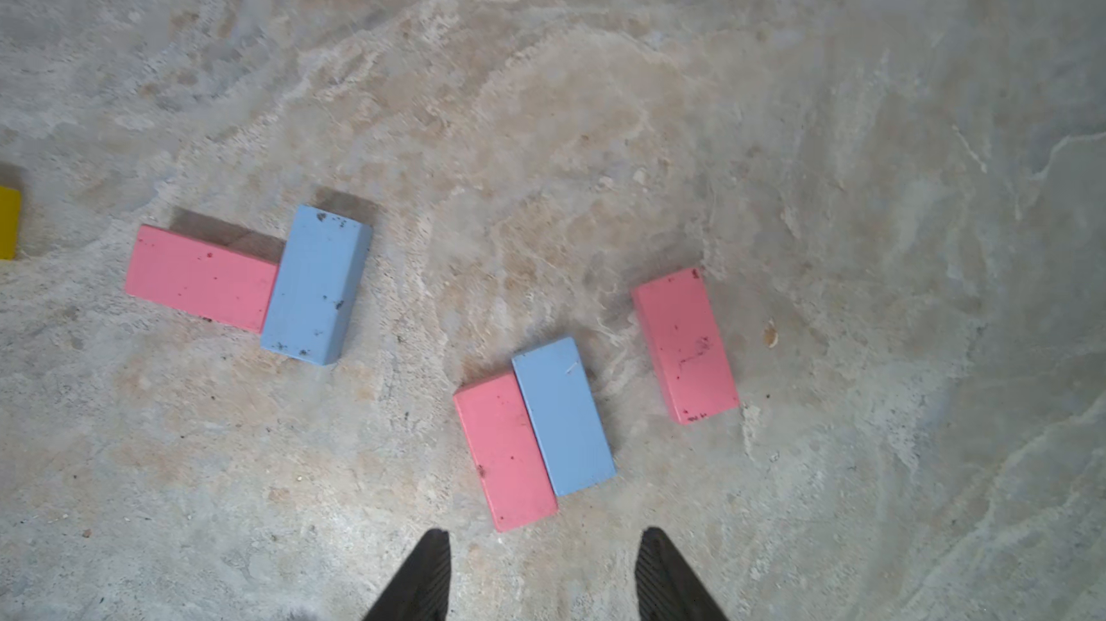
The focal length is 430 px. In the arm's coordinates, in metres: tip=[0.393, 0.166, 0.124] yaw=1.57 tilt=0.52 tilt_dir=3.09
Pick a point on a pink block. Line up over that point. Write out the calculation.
Pink block: pixel (204, 279)
Where the gripper would land: (534, 437)
Offset right in the image ~ -0.141 m
Offset up in the image ~ 0.062 m
Image right, in the arm's axes = (cos(yaw), sin(yaw)) = (cos(1.57), sin(1.57)) = (0.001, 1.000)
Image up, in the arm's axes = (-sin(yaw), cos(yaw)) = (-1.000, 0.001)
Move = offset right * image right + offset up * image up = -0.141 * (0.001, 1.000) + 0.062 * (-1.000, 0.001) = (-0.062, -0.141) m
Goal = tip + move = (0.393, 0.166) + (-0.062, -0.141) = (0.331, 0.025) m
Distance to move = sqrt((-0.062)**2 + (-0.141)**2) = 0.154 m
Already lined up (within 0.02 m)? 0.154 >= 0.02, so no
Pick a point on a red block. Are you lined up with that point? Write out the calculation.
Red block: pixel (491, 407)
Where the gripper would land: (534, 437)
Offset right in the image ~ -0.019 m
Offset up in the image ~ 0.012 m
Image right, in the arm's axes = (cos(yaw), sin(yaw)) = (cos(1.57), sin(1.57)) = (0.001, 1.000)
Image up, in the arm's axes = (-sin(yaw), cos(yaw)) = (-1.000, 0.001)
Move = offset right * image right + offset up * image up = -0.019 * (0.001, 1.000) + 0.012 * (-1.000, 0.001) = (-0.012, -0.019) m
Goal = tip + move = (0.393, 0.166) + (-0.012, -0.019) = (0.381, 0.147) m
Distance to move = sqrt((-0.012)**2 + (-0.019)**2) = 0.022 m
Lined up (within 0.02 m)? 0.022 >= 0.02, so no
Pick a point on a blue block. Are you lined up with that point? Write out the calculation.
Blue block: pixel (551, 375)
Where the gripper would land: (534, 437)
Offset right in the image ~ 0.007 m
Offset up in the image ~ 0.025 m
Image right, in the arm's axes = (cos(yaw), sin(yaw)) = (cos(1.57), sin(1.57)) = (0.001, 1.000)
Image up, in the arm's axes = (-sin(yaw), cos(yaw)) = (-1.000, 0.001)
Move = offset right * image right + offset up * image up = 0.007 * (0.001, 1.000) + 0.025 * (-1.000, 0.001) = (-0.025, 0.007) m
Goal = tip + move = (0.393, 0.166) + (-0.025, 0.007) = (0.368, 0.173) m
Distance to move = sqrt((-0.025)**2 + 0.007**2) = 0.026 m
Lined up (within 0.02 m)? 0.026 >= 0.02, so no
